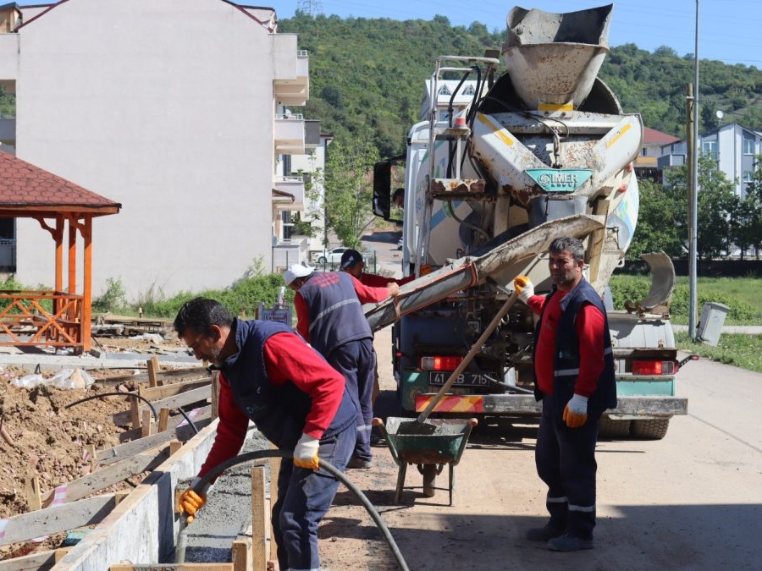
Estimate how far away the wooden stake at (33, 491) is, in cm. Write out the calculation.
Endpoints: (32, 477), (35, 510)
Real size ≈ 22.9 cm
Apparent size = √((35 - 32)² + (510 - 477)²) = 33 px
Focal length ≈ 980 px
Depth = focal length × real size / apparent size = 980 × 22.9 / 33 = 680.1 cm
